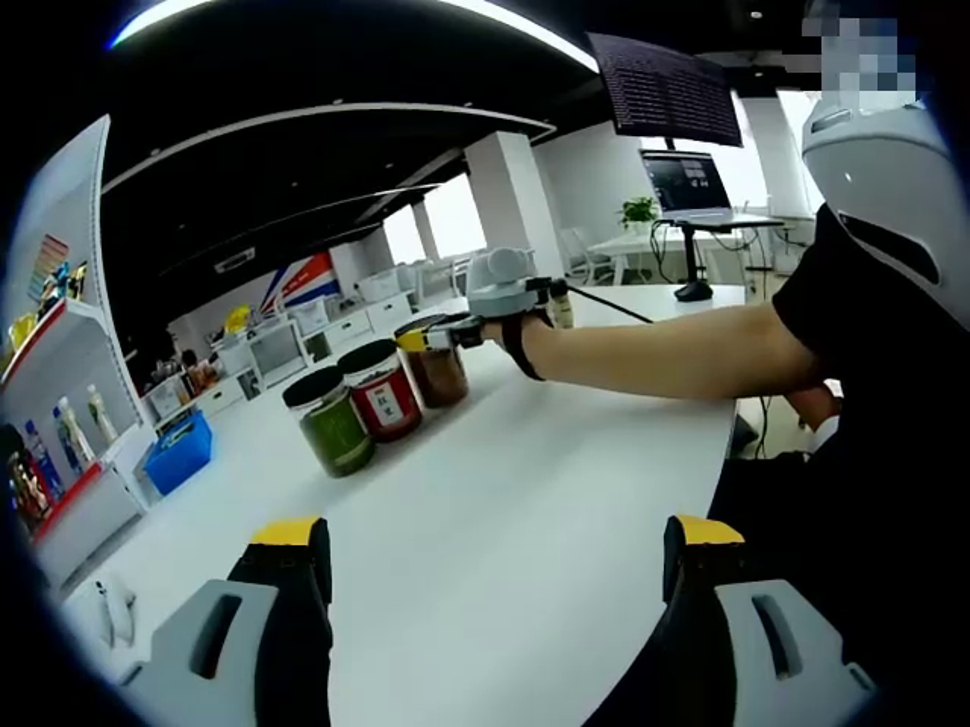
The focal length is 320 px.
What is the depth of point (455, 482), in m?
0.309
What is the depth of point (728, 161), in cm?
267.7
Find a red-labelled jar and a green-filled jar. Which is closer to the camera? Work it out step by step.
Red-labelled jar: at (382, 393), depth ≈ 38.8 cm
Green-filled jar: at (319, 400), depth ≈ 32.1 cm
Depths: 32.1 < 38.8
Answer: green-filled jar
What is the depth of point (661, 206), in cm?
79.3
